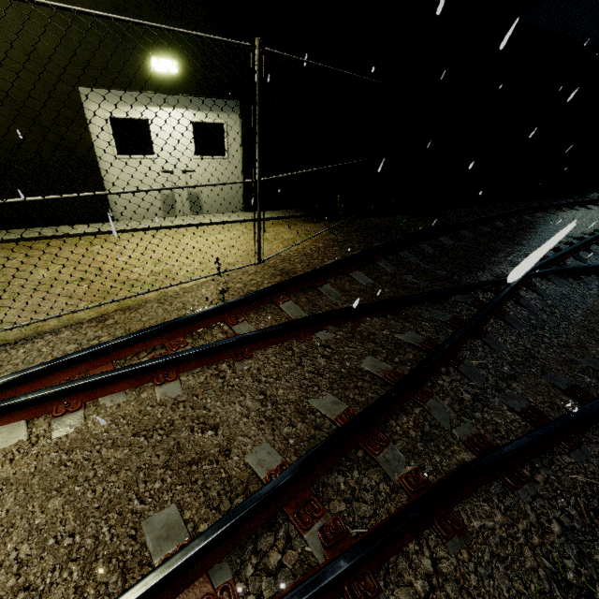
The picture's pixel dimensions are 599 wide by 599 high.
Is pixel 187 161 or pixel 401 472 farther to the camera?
pixel 187 161

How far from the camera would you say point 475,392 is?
3025 millimetres

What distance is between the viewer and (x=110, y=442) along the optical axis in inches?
92.9

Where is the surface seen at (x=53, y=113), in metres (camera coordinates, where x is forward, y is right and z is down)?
(5.42, -4.45, -3.36)

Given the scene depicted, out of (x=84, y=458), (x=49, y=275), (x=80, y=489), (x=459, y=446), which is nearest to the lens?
(x=80, y=489)

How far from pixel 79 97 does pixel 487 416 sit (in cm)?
796

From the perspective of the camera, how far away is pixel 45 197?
3.13m

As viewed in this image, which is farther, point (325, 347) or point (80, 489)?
point (325, 347)

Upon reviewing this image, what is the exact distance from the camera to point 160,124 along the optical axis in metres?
6.26

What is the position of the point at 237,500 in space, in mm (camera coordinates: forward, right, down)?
(2061, -428, 1381)

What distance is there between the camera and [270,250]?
20.3ft

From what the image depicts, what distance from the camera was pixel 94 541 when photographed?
1833 mm

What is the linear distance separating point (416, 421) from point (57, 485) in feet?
9.16

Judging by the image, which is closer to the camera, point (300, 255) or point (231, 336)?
point (231, 336)

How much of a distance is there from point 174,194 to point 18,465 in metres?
6.17

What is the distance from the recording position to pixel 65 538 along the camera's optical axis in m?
1.83

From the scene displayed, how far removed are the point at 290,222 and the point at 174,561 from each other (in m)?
7.10

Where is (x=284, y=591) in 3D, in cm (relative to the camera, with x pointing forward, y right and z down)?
(167, -8, 163)

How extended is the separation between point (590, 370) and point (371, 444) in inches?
119

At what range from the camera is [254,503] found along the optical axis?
6.07 ft

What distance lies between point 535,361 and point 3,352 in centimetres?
599

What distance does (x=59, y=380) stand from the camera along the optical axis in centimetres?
276

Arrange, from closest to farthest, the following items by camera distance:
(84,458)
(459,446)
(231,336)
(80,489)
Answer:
(80,489)
(84,458)
(459,446)
(231,336)
